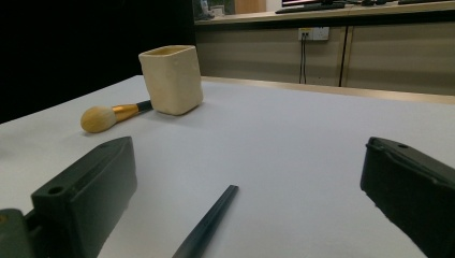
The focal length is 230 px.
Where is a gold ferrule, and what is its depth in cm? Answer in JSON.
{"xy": [126, 111], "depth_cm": 42.2}
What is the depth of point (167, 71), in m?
0.375
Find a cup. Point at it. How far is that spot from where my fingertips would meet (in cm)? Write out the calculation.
Where the fingertips would meet: at (245, 142), depth ~ 11.2 cm
Cup: at (170, 61), depth ~ 36.9 cm
Ahead = object depth - fingertip depth = 36.9 - 11.2 = 25.7 cm
Right of the fingertips ~ -9.9 cm
Down from the fingertips ~ -11.2 cm
Total distance = sqrt(ahead**2 + right**2 + down**2) = sqrt(25.7**2 + (-9.9)**2 + (-11.2)**2) = 29.7 cm
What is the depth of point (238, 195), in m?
0.233
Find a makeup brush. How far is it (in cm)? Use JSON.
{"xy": [101, 116], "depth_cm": 38.7}
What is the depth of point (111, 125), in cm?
40.2
